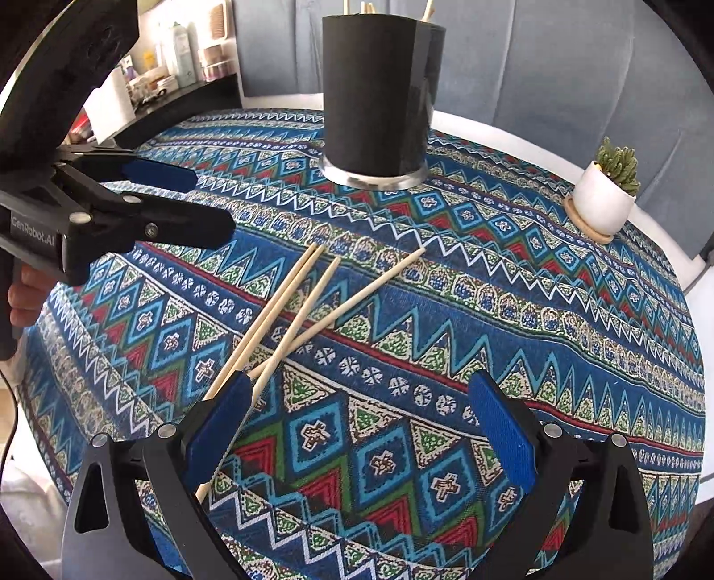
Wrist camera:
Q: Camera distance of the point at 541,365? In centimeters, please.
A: 14.5 centimeters.
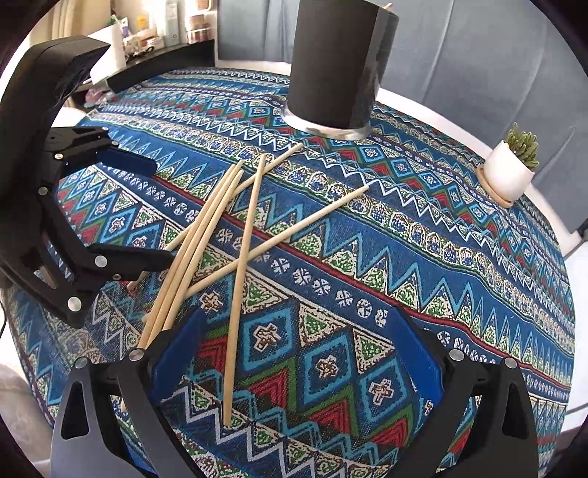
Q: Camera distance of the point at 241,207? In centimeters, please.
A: 16.1 centimeters.
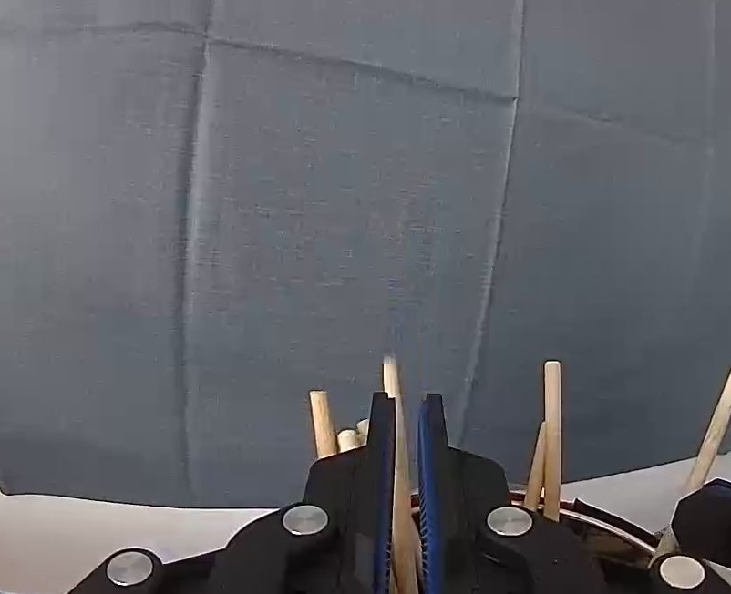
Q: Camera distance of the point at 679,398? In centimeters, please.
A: 47.7 centimeters.
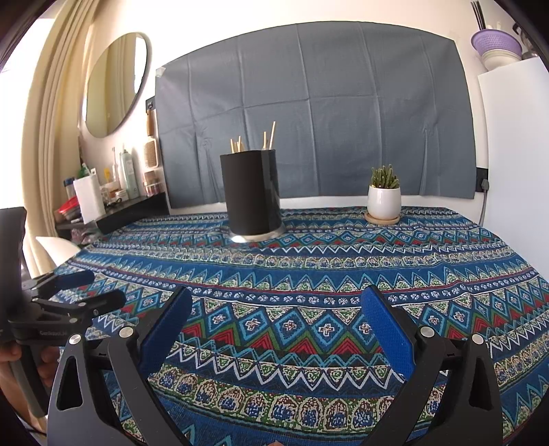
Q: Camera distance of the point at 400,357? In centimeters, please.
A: 6.0 centimeters.
